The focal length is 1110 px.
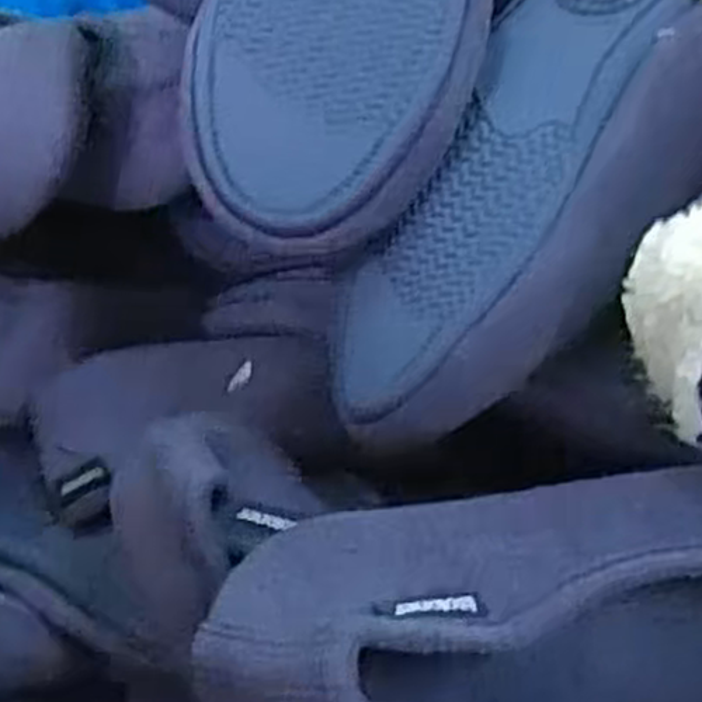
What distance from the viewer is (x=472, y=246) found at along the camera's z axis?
34.4 centimetres

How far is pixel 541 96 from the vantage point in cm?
35.9

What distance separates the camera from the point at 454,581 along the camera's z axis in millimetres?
294

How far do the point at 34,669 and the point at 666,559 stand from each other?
0.985 feet

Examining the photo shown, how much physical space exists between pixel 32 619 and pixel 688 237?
0.324 meters

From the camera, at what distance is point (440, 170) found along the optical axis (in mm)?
363

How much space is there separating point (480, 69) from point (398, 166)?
1.80 inches

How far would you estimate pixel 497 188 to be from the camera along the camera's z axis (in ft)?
1.141

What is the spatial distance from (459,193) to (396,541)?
0.374 feet

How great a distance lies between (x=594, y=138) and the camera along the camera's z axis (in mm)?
348

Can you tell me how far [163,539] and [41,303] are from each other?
20.4 cm

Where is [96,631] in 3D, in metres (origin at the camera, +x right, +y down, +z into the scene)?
(-0.104, 0.114, 0.457)

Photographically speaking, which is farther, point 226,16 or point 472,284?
point 226,16

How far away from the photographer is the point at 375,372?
35.8cm

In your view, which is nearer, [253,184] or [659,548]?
[659,548]

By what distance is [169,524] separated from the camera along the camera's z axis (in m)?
0.364

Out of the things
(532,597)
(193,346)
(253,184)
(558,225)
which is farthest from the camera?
(193,346)

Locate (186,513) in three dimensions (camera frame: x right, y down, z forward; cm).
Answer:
(-5.2, 5.1, 35.4)

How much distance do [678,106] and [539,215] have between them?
0.062 metres

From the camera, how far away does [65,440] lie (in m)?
0.487

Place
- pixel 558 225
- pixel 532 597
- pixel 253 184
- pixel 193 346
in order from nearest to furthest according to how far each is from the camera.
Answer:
pixel 532 597 → pixel 558 225 → pixel 253 184 → pixel 193 346

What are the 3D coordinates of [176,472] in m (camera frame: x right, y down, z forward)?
(-0.057, 0.039, 0.362)

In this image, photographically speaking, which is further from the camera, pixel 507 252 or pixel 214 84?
pixel 214 84
